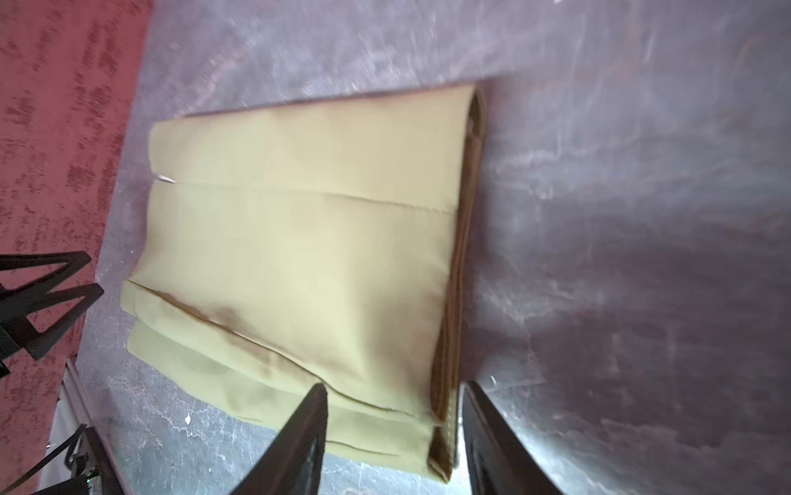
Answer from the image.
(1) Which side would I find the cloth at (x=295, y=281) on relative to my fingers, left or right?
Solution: left
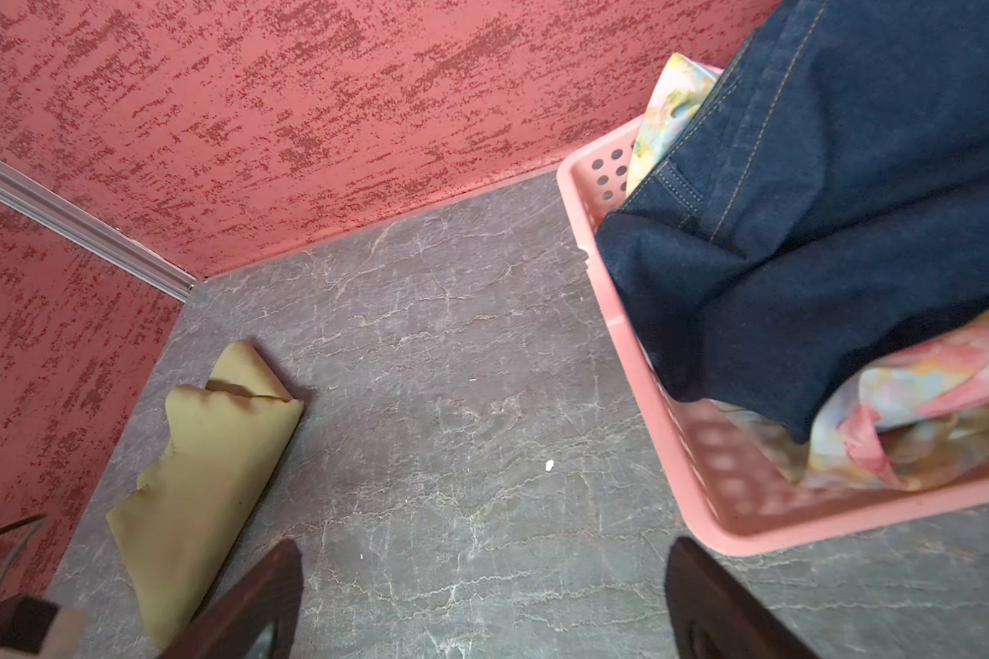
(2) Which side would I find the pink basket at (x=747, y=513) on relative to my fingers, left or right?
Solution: right
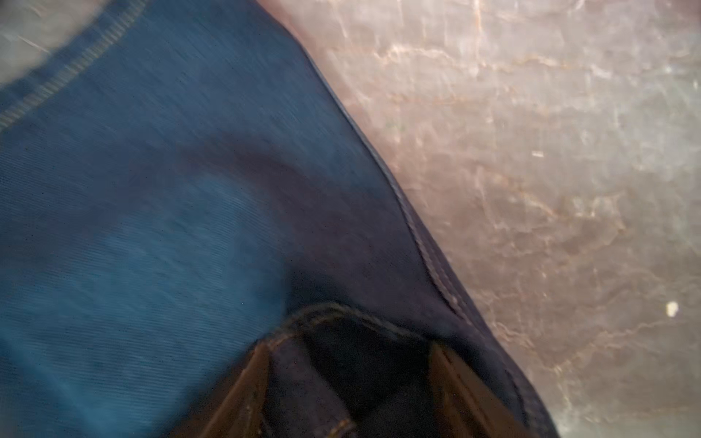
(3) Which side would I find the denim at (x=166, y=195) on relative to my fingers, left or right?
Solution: left
